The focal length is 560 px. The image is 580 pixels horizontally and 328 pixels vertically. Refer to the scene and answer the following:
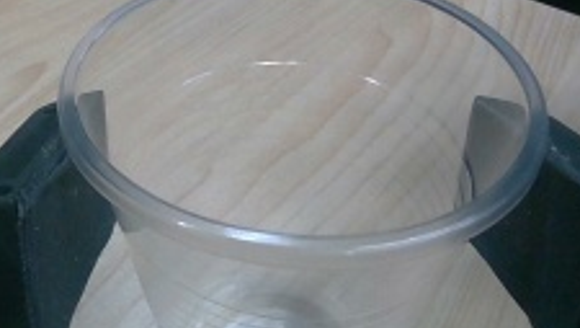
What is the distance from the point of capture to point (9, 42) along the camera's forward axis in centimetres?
23.7

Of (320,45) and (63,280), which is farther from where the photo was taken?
(320,45)

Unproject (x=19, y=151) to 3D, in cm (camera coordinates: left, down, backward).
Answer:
(3.9, -0.2, -7.7)

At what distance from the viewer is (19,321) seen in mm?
70

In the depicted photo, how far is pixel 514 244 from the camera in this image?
0.281 ft

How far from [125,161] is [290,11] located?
41 mm

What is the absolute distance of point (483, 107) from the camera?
3.64 inches

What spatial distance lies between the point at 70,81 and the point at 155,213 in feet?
0.098

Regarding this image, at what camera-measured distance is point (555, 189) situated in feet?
0.246

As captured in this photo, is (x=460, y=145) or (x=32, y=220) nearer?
(x=32, y=220)

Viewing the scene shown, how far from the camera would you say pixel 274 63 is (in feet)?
0.357

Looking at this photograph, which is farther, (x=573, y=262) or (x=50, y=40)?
(x=50, y=40)

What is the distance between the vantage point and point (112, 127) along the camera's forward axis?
94mm

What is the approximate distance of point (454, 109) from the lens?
0.098 m

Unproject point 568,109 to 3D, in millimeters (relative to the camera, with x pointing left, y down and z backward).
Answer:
(-120, -24, -254)

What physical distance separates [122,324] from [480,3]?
26.0 centimetres

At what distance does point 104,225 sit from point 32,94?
0.148 metres
